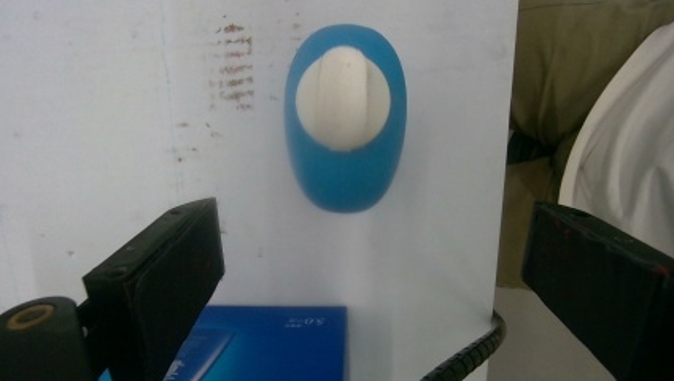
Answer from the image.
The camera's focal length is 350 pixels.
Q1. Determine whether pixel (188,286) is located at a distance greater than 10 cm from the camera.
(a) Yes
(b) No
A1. b

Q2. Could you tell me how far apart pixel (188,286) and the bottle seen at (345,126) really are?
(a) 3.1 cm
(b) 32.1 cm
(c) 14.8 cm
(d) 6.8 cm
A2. d

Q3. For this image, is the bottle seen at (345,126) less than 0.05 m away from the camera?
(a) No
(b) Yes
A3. a

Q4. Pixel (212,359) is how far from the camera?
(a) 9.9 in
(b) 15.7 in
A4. a

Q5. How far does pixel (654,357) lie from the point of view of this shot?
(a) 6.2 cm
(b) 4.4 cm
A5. a

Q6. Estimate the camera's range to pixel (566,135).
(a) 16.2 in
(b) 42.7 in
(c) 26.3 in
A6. a

